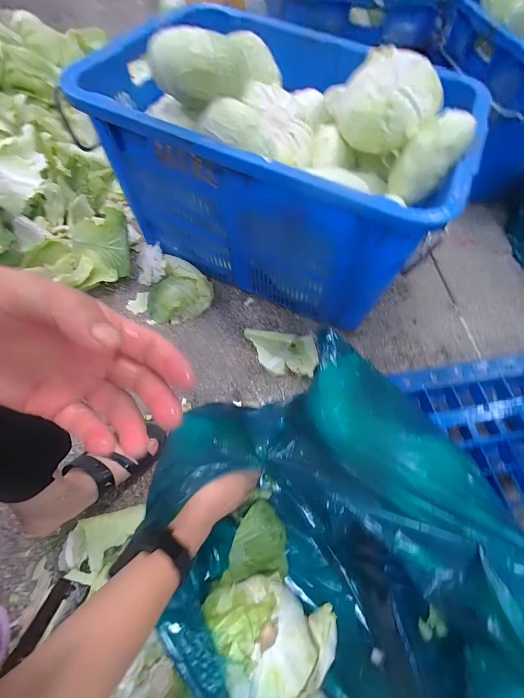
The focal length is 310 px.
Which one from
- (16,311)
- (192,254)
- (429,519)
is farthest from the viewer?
(192,254)

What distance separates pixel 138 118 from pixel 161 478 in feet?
1.828

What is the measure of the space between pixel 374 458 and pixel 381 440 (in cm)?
2.8

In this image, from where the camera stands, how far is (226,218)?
1.984ft

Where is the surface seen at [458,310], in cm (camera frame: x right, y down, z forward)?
(53.4, -10.1, 81.1)

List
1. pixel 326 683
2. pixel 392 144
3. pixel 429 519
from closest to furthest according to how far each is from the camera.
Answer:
1. pixel 429 519
2. pixel 326 683
3. pixel 392 144

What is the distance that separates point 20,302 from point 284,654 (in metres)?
0.497

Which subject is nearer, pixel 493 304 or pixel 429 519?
pixel 429 519

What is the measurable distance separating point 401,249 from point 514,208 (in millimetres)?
741

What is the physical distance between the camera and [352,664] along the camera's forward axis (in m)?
0.417

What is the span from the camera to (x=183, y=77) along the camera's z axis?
0.476 m

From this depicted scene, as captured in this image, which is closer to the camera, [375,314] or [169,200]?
[169,200]

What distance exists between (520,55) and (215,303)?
0.905 m

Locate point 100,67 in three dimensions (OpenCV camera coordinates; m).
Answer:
(-0.324, -0.567, 0.671)

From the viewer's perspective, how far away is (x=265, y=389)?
67.3 centimetres

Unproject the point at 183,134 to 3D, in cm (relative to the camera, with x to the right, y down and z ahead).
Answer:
(-11.6, -32.2, 48.7)

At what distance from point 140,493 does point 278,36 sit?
1.004 meters

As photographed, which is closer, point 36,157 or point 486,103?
point 486,103

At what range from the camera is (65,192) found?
0.839 metres

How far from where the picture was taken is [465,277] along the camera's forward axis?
85.1 cm

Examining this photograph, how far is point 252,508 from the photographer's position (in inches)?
21.13

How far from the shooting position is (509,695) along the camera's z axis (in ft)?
0.836

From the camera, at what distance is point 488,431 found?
1.627ft
